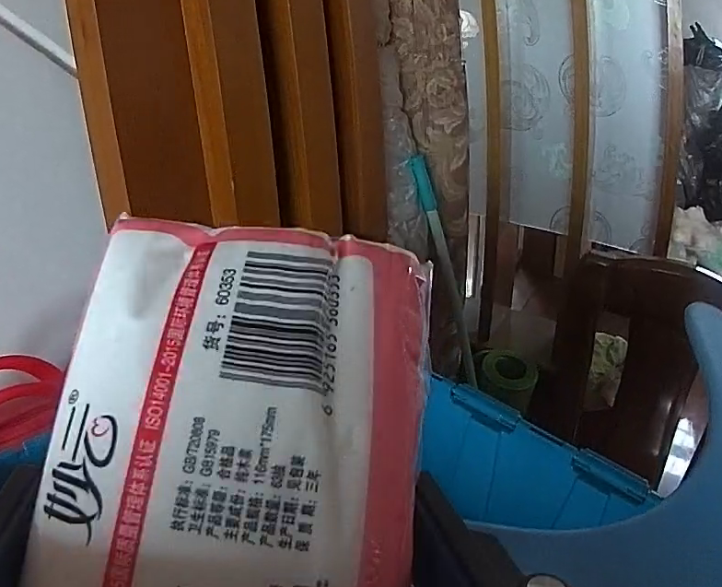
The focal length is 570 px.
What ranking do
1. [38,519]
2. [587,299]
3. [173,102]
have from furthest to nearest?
[587,299] > [173,102] > [38,519]

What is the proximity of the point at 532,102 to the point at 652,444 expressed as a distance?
0.78m

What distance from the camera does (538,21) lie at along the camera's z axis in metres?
1.16

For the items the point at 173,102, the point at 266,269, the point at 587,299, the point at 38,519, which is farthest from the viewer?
the point at 587,299

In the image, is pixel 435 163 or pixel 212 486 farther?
pixel 435 163

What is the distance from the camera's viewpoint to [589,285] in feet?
3.38

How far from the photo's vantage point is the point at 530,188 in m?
1.34

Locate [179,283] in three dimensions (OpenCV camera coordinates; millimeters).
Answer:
(-35, -2, 107)

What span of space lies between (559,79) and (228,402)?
4.298 feet

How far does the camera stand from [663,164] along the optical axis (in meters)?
1.18

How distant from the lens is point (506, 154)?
1.33 metres

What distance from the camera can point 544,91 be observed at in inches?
48.14

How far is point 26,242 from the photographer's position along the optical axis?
601 mm

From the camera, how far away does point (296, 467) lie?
9.4 cm

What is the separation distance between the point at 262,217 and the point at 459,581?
0.67 metres

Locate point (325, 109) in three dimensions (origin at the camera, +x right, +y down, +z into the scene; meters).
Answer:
(-0.042, -0.261, 0.780)

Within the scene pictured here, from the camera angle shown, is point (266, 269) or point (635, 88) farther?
point (635, 88)

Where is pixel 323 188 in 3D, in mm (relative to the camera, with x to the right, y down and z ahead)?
(-51, -151, 811)

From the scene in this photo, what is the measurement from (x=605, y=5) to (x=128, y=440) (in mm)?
1350

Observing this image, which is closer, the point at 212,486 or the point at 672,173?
the point at 212,486

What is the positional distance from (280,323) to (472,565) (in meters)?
0.06

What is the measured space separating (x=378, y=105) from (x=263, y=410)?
34.41 inches

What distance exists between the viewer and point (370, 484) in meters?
0.10
